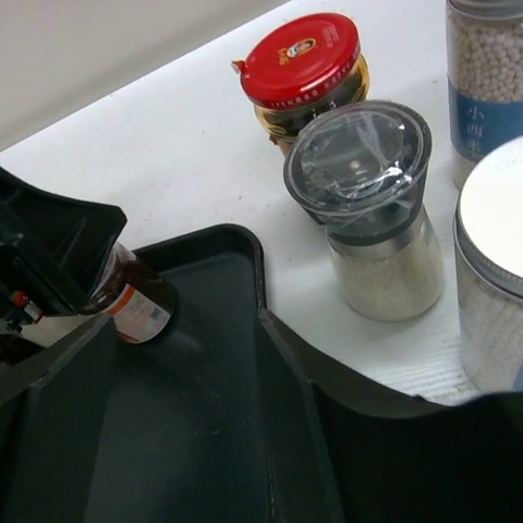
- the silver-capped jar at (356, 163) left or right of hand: Right
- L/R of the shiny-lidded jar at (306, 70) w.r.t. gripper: Right
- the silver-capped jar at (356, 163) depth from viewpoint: 0.18 meters
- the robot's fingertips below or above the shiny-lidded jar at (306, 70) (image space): Below
